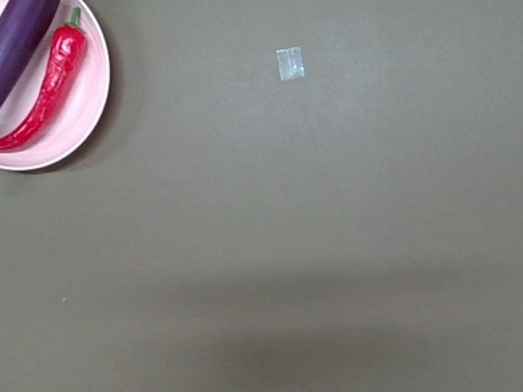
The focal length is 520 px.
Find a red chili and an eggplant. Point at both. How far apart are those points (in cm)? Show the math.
Red chili: at (69, 39), depth ≈ 50.7 cm
Eggplant: at (23, 23), depth ≈ 47.8 cm
Difference in the image plane ≈ 3.1 cm
Depth difference = 50.7 - 47.8 = 2.9 cm
Total distance = sqrt(difference in the image plane^2 + depth difference^2) = sqrt(3.1^2 + 2.9^2) = 4.2 cm
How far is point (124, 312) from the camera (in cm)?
56.6
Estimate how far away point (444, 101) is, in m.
0.514
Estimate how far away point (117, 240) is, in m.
0.557
